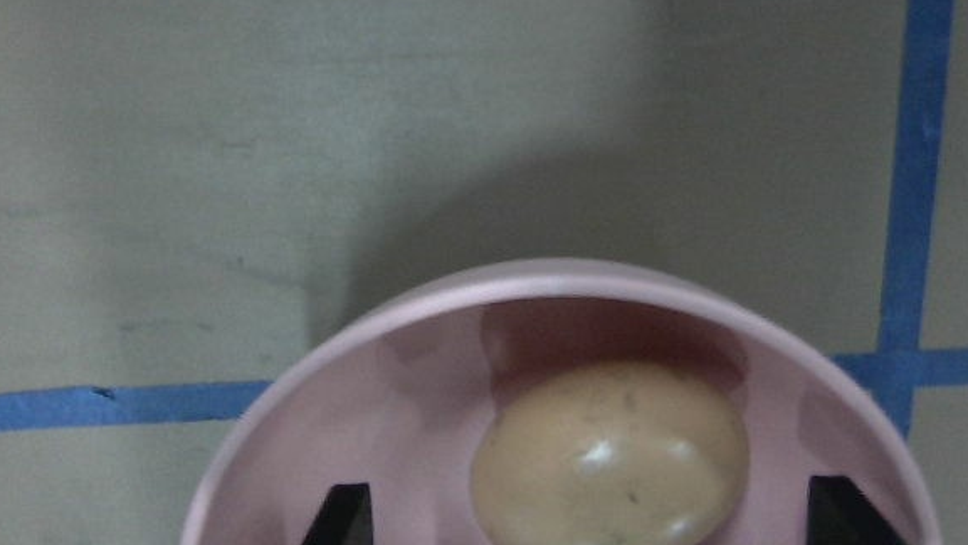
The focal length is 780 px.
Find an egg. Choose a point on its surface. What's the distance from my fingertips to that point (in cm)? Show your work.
Where the fingertips would meet: at (583, 504), depth ~ 16.0 cm
Egg: at (609, 466), depth ~ 15.9 cm
Forward = object depth - fingertip depth = 15.9 - 16.0 = -0.1 cm
Right of the fingertips ~ 0.5 cm
Down from the fingertips ~ -0.8 cm
Total distance = sqrt(forward**2 + right**2 + down**2) = sqrt((-0.1)**2 + 0.5**2 + (-0.8)**2) = 0.9 cm
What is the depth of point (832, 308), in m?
0.181
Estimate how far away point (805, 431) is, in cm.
15.8
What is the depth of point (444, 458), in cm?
18.5
